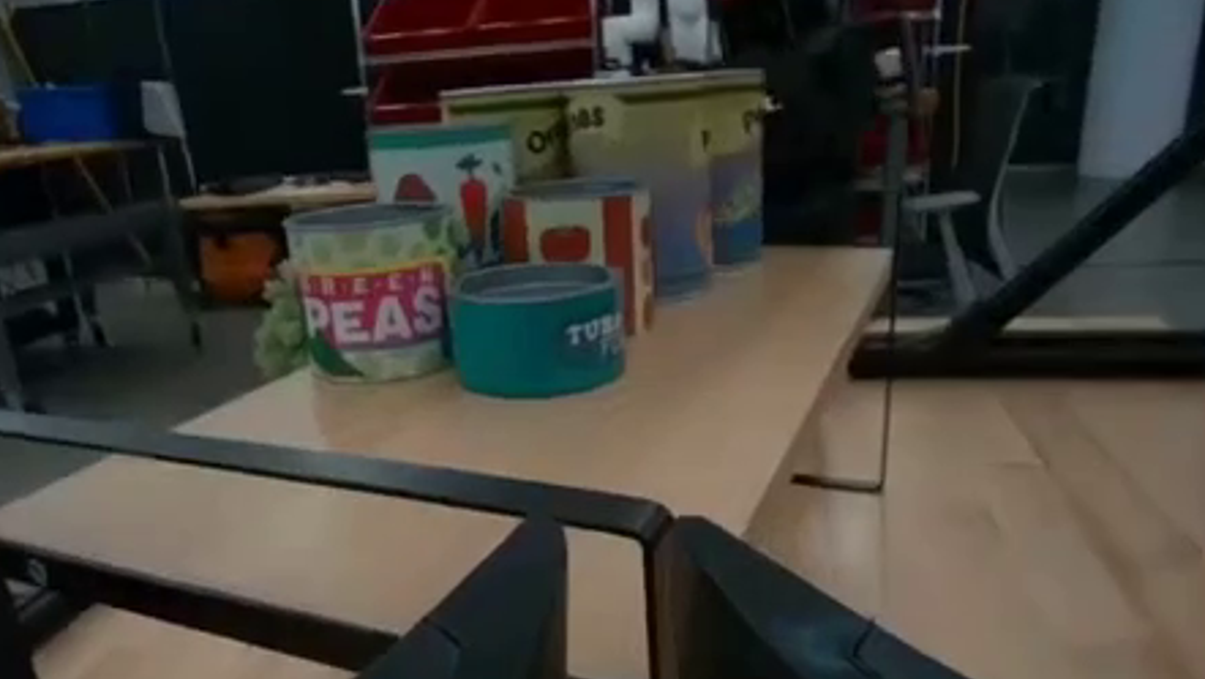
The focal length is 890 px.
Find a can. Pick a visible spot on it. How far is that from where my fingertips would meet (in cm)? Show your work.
Where the fingertips would meet: pixel (635, 567), depth ≈ 11.0 cm
Can: pixel (374, 252), depth ≈ 30.8 cm
Forward = object depth − fingertip depth = 30.8 − 11.0 = 19.8 cm
Right of the fingertips ≈ -7.2 cm
Down from the fingertips ≈ -7.5 cm
Total distance = √(forward² + right² + down²) = √(19.8² + (-7.2)² + (-7.5)²) = 22.4 cm
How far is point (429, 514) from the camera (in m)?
0.22
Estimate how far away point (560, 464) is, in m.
0.24
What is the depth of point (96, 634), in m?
0.44
